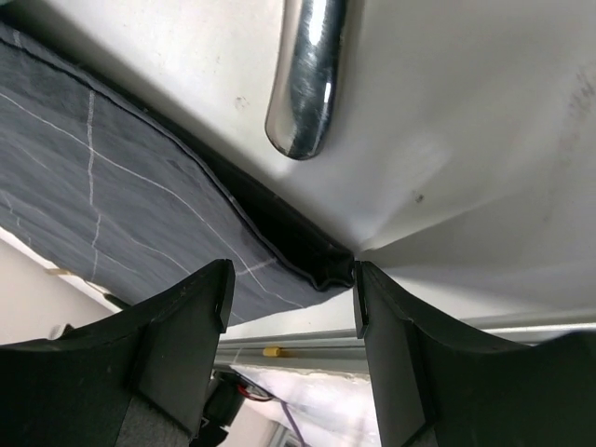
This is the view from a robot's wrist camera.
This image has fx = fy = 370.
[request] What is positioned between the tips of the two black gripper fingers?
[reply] Fabric
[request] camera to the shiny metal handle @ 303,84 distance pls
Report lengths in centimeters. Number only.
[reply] 9.2
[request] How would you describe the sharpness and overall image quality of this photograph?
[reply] The image is somewhat soft and grainy, with muted lighting.
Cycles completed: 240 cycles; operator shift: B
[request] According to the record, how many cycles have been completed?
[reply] 240 cycles
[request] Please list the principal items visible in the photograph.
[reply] Black gripper fingers, dark grey fabric, shiny metal handle, white surface
